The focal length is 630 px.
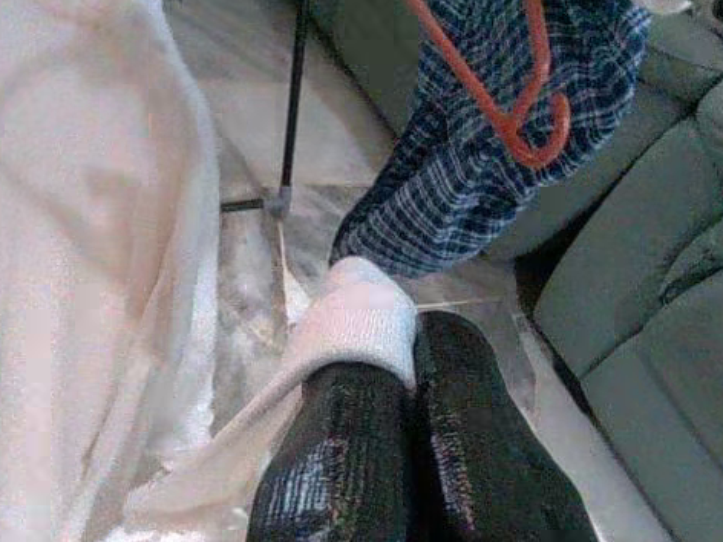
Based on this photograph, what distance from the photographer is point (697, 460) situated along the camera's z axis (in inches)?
36.13

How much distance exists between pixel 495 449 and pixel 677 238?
37.52 inches

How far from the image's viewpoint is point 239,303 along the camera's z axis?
101.4 centimetres

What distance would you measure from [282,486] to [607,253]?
1.032m

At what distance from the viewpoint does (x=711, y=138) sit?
0.851 metres

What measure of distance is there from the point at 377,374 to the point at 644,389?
1023 millimetres

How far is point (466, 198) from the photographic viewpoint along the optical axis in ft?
1.713

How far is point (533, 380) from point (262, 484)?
1.153 m

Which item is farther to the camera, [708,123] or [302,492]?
[708,123]

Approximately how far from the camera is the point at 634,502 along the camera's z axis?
3.473 feet

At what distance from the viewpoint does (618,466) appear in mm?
1089

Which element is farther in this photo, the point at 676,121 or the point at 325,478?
the point at 676,121

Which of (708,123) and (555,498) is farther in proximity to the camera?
(708,123)

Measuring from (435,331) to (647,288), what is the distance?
0.966 metres

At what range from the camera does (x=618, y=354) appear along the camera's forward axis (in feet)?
3.317

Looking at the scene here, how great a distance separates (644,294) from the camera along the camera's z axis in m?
0.955

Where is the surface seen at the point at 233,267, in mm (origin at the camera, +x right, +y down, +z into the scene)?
(-217, -6, 1048)

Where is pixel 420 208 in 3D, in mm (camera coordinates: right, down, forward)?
(53, -55, 558)

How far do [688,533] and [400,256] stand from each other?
29.82 inches

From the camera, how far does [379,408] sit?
6.8cm

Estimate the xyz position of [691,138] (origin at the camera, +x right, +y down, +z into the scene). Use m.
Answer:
(0.460, -0.184, 0.873)
